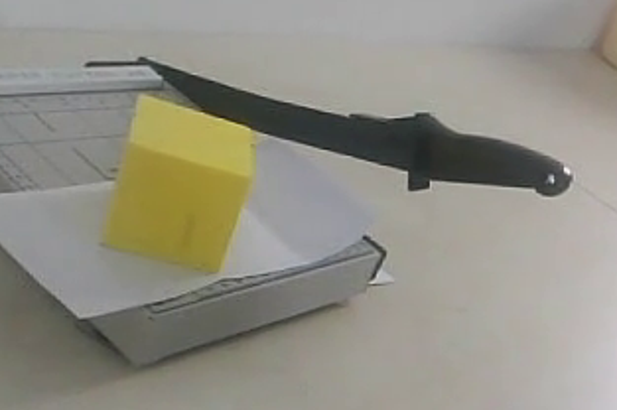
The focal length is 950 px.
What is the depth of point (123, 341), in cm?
46.2
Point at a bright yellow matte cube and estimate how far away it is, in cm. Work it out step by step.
Position in the image: (186, 176)
Edges: (163, 259), (203, 114)
Size in pixels = √((203 - 163)² + (259 - 114)²) = 150 px
Physical size ≈ 7.9 cm
Depth = focal length · physical size / size in pixels = 950 · 7.9 / 150 = 50.0 cm
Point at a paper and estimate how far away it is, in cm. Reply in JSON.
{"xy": [298, 217], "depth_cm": 57.6}
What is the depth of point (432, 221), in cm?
74.3
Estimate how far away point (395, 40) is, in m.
1.077
